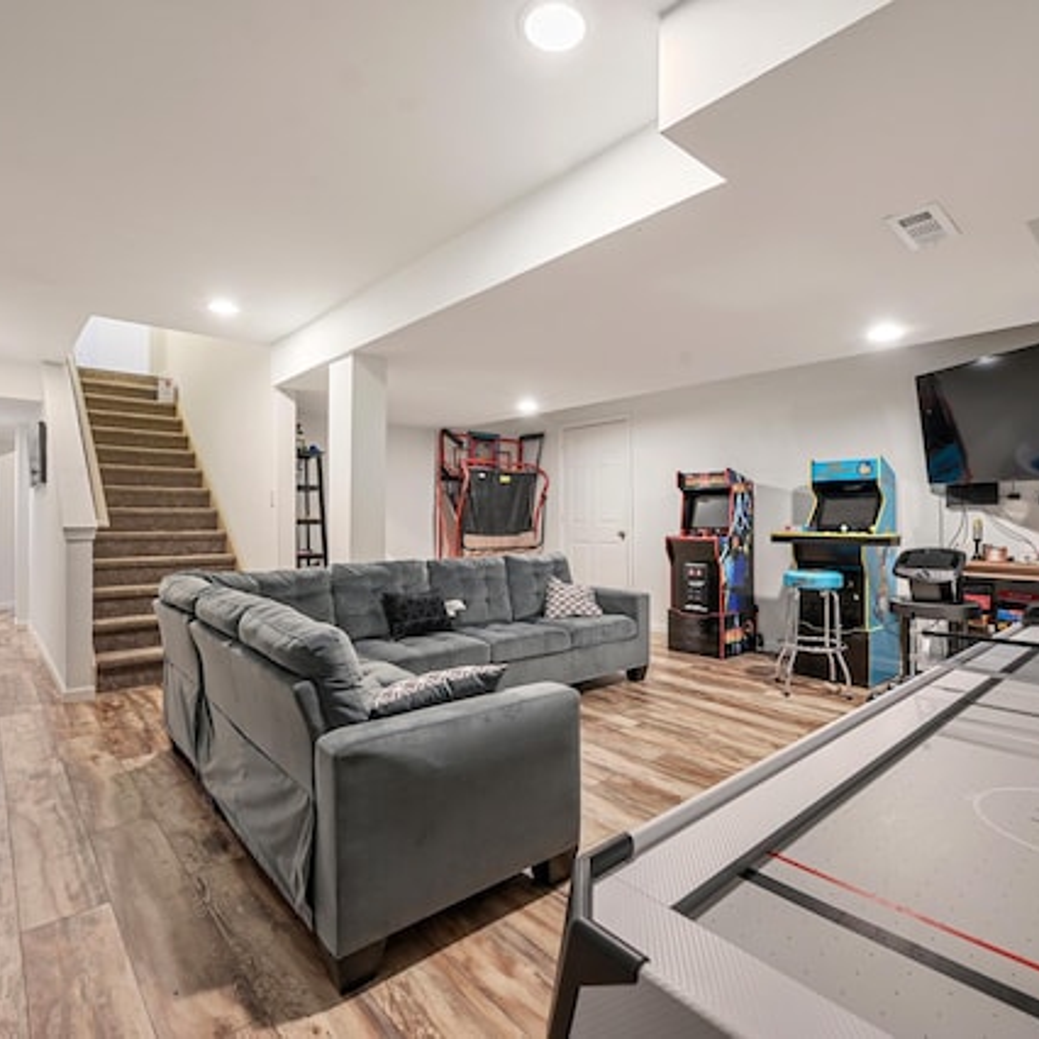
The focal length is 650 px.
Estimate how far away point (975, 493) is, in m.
4.23
